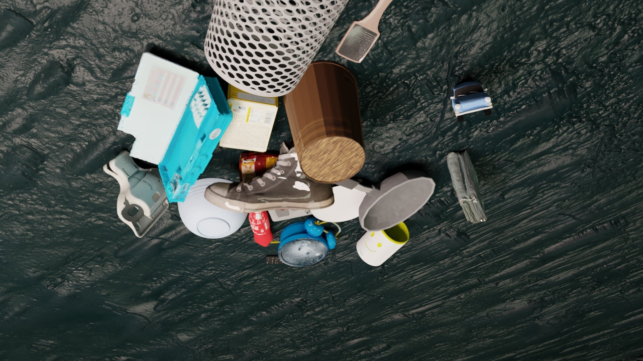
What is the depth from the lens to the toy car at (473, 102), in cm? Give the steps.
Edge pixels: (452, 106), (491, 97)
Physical size across the view ≈ 6.6 cm
Apparent size = √((491 − 452)² + (106 − 97)²) = 40 px
Focal length ≈ 460 px
Depth = focal length × physical size ÷ apparent size = 460 × 6.6 ÷ 40 = 75.9 cm
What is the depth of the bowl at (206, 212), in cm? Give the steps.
Edge pixels: (179, 214), (247, 214)
Physical size across the view ≈ 14.1 cm
Apparent size = 247 − 179 = 68 px
Depth = focal length × physical size ÷ apparent size = 460 × 14.1 ÷ 68 = 95.4 cm
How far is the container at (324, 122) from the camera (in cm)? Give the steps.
Edge pixels: (316, 61), (331, 183)
Physical size across the view ≈ 19.9 cm
Apparent size = √((331 − 316)² + (183 − 61)²) = 123 px
Depth = focal length × physical size ÷ apparent size = 460 × 19.9 ÷ 123 = 74.4 cm
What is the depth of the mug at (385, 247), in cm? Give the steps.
Edge pixels: (361, 259), (403, 222)
Physical size across the view ≈ 13.2 cm
Apparent size = √((403 − 361)² + (259 − 222)²) = 56 px
Depth = focal length × physical size ÷ apparent size = 460 × 13.2 ÷ 56 = 108.4 cm
